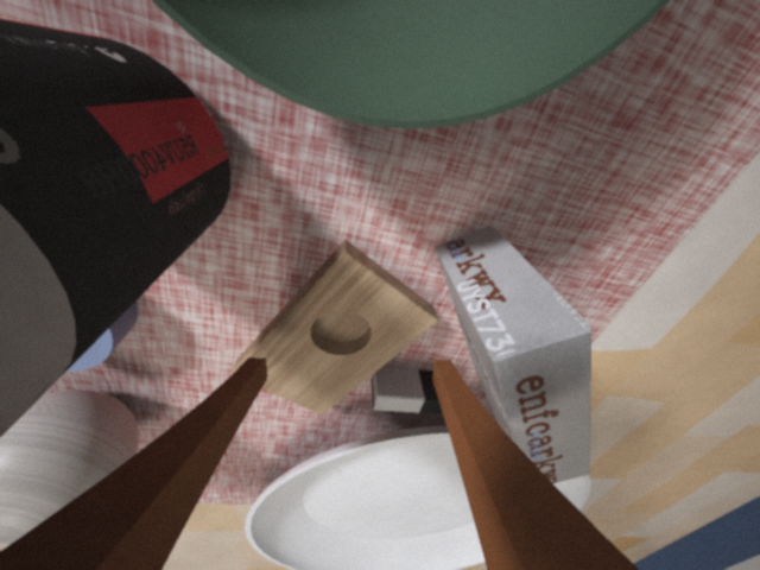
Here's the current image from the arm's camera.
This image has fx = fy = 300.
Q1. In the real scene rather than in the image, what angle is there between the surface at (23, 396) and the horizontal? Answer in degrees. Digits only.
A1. 90

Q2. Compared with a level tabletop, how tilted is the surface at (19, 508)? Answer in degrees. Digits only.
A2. 36

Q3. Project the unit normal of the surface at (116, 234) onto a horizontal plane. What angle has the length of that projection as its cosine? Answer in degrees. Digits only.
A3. 0

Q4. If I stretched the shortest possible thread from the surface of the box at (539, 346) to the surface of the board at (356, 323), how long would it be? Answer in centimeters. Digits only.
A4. 1.0

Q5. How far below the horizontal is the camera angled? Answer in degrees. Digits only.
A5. 56

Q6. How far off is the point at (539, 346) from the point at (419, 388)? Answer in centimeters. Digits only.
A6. 10.5

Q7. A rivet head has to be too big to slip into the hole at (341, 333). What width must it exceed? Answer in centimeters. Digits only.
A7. 3.0

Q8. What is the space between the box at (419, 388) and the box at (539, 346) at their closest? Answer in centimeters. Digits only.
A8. 1.4

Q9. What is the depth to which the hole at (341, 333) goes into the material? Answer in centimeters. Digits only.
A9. 1.0

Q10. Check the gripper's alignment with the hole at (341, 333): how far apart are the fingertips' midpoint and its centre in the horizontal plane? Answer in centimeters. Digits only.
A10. 0.5

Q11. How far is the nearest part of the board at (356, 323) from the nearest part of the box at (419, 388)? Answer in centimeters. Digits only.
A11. 0.5

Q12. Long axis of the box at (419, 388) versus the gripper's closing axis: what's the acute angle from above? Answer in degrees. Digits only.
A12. 11

